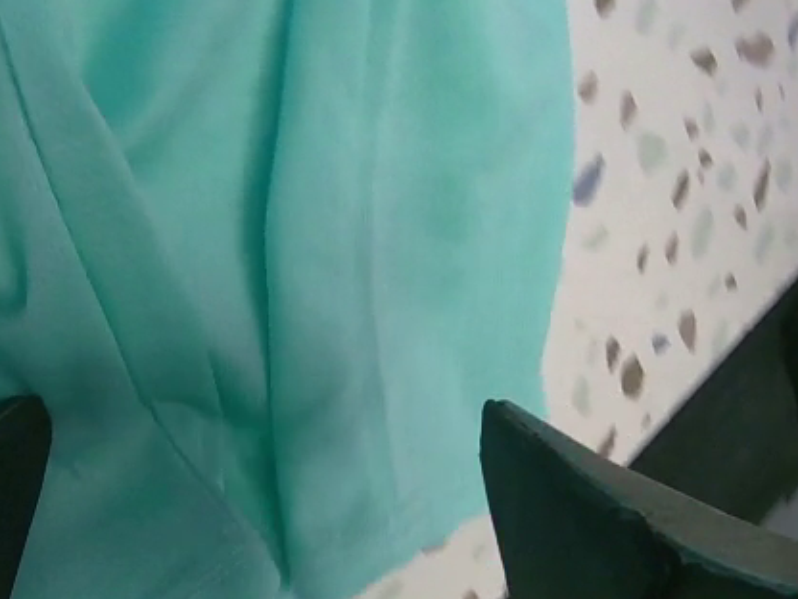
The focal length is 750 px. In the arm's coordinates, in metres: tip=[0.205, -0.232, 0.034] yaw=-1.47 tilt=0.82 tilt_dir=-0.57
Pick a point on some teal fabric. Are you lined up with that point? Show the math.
Teal fabric: at (164, 129)
Where the gripper would land, going straight down: (206, 380)
Error right in the picture ≈ -0.006 m
Error up in the picture ≈ 0.054 m
Picture right, in the arm's axes = (cos(yaw), sin(yaw)) = (cos(-1.47), sin(-1.47)) = (0.101, -0.995)
Picture up, in the arm's axes = (-sin(yaw), cos(yaw)) = (0.995, 0.101)
Move = error right * picture right + error up * picture up = -0.006 * (0.101, -0.995) + 0.054 * (0.995, 0.101) = (0.053, 0.011) m
Target = tip + move = (0.205, -0.232) + (0.053, 0.011) = (0.258, -0.221) m
Distance to move = sqrt(0.053^2 + 0.011^2) = 0.054 m
Lined up (within 0.02 m)? 0.054 >= 0.02, so no
